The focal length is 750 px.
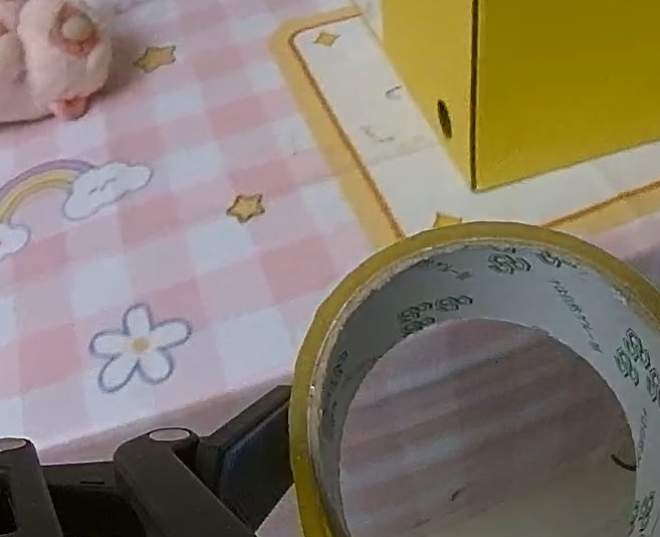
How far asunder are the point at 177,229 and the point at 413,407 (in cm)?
12.3

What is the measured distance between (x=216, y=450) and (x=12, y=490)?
0.035 m

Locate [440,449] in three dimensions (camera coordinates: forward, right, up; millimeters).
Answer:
(314, 45, -77)

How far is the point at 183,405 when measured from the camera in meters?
0.261

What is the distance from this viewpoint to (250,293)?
11.43 inches

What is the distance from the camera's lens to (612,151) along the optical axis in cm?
31.4

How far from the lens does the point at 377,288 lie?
0.143 m

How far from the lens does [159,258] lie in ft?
1.009

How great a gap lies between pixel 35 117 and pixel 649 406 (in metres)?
0.348

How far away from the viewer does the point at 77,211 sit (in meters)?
0.334

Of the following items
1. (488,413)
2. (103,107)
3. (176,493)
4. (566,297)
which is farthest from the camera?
(103,107)

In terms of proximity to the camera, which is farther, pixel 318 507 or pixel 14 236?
pixel 14 236

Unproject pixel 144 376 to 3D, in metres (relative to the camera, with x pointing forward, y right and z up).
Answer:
(0.270, -0.069, -0.040)

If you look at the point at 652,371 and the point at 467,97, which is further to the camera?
the point at 467,97

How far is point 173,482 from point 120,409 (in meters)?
0.181

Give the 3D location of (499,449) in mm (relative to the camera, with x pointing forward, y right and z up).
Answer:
(327, 74, -82)

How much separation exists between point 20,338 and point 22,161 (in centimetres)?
11.7

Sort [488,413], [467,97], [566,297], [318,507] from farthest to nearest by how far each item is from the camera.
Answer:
[488,413] > [467,97] > [566,297] > [318,507]

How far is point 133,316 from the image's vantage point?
0.289m

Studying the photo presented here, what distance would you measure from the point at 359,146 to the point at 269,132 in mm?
46

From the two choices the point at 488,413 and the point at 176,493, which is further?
the point at 488,413

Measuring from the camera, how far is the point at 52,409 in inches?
10.44

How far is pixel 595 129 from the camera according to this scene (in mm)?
301
